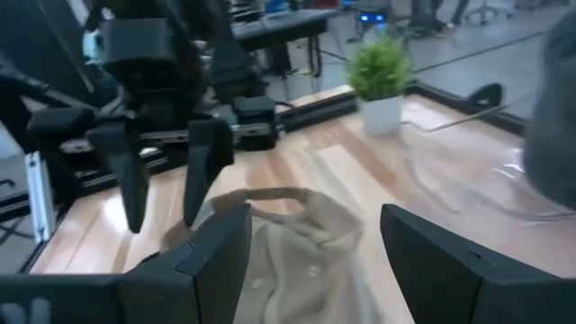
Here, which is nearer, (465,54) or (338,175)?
(338,175)

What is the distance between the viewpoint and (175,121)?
244mm

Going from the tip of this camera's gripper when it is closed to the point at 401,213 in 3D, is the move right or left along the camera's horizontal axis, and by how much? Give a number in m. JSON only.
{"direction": "right", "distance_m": 0.026}

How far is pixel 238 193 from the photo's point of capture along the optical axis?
1.080ft

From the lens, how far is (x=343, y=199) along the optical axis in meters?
0.391

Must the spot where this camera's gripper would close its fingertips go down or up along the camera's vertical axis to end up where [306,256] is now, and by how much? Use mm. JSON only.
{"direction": "down", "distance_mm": 66}

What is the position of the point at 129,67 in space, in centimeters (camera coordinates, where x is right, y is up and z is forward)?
(-11.0, 6.6, 19.9)

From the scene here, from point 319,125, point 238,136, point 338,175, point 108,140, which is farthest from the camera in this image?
point 319,125

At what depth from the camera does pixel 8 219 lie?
21.00 inches

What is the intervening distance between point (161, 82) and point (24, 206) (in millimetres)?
518

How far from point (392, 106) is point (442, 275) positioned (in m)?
0.445

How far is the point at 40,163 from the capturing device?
0.488 meters

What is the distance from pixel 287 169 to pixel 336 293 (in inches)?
10.64

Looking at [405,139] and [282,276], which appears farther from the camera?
[405,139]

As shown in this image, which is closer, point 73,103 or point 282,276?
point 282,276

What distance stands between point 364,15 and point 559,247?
161.68 inches

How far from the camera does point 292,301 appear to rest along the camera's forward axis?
0.237 meters

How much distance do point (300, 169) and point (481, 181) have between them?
0.250 metres

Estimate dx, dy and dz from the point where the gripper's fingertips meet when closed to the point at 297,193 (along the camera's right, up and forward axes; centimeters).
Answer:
(0.0, -1.8, 24.6)

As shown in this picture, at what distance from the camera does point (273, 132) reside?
260mm

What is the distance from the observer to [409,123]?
0.526m

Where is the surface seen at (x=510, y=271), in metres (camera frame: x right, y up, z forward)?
(0.045, -0.022, 0.059)

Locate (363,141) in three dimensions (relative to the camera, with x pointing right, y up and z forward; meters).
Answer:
(0.129, 0.037, 0.507)

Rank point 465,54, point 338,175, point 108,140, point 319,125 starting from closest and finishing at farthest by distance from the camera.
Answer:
point 108,140
point 338,175
point 319,125
point 465,54

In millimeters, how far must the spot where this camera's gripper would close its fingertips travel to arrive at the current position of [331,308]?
150

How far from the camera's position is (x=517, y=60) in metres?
2.744

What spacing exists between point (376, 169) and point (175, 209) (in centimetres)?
31.5
